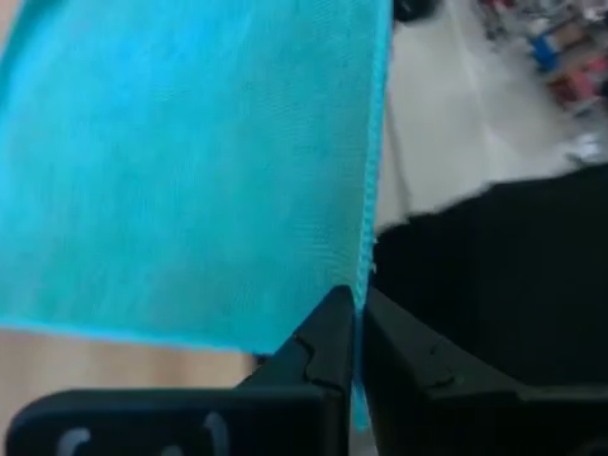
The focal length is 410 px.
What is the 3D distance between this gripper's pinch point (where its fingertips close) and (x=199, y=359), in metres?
0.281

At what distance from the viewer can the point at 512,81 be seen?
449.0 cm

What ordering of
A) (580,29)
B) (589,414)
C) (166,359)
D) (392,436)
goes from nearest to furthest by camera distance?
(589,414) → (392,436) → (166,359) → (580,29)

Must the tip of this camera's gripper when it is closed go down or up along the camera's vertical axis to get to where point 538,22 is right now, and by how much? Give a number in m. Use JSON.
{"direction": "up", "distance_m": 2.303}

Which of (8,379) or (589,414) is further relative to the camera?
(8,379)

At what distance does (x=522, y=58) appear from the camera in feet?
15.158

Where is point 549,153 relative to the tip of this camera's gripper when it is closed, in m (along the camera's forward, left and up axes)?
(4.469, -2.788, 0.867)

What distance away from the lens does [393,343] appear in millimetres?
72

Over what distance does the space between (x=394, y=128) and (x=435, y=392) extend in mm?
2455

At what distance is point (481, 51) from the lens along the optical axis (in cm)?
413.0

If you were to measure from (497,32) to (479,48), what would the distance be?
2.073 ft

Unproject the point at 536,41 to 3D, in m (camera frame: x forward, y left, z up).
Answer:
(4.565, -2.647, 2.127)

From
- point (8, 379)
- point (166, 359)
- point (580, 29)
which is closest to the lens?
point (8, 379)

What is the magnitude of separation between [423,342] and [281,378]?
0.088 ft

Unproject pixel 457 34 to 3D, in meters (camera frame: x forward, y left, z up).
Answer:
(3.751, -1.428, 1.790)

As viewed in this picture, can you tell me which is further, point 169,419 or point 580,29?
point 580,29

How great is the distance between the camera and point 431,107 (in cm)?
283.5

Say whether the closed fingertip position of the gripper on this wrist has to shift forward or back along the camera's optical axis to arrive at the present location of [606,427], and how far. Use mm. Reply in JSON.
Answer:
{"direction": "back", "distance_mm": 75}

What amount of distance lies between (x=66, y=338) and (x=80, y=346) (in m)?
0.011

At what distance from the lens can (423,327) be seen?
0.259 feet

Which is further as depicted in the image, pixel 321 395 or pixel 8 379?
pixel 8 379

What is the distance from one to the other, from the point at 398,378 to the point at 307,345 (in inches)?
0.64

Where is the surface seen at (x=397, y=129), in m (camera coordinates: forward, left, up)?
(2.386, -0.545, 0.573)

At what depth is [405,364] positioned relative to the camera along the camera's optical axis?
0.211 ft

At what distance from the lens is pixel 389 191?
2115 mm

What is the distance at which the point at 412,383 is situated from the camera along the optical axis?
6.1cm

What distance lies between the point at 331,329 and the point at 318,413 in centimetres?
4.3
